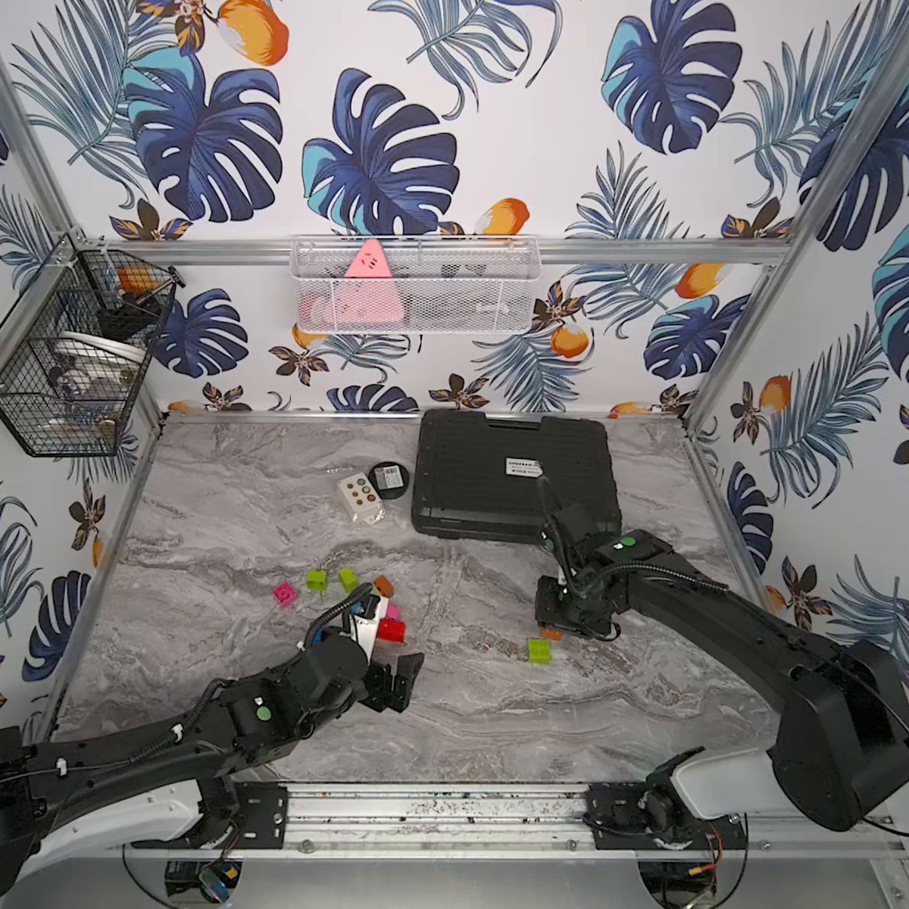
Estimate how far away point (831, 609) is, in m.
0.878
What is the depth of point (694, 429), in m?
1.264
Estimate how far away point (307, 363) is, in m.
1.180
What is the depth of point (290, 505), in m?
1.096
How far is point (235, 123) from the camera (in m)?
0.814
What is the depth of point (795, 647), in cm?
47.2
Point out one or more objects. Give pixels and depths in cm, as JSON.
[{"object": "pink triangle card", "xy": [368, 292], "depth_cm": 92.5}, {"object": "black round tape measure", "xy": [389, 479], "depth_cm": 110.8}, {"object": "black plastic tool case", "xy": [557, 476], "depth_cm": 104.9}, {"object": "white remote control", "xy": [360, 494], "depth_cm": 106.3}, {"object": "black wire basket", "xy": [62, 379], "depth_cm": 85.0}]
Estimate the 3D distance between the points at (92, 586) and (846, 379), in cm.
129.6
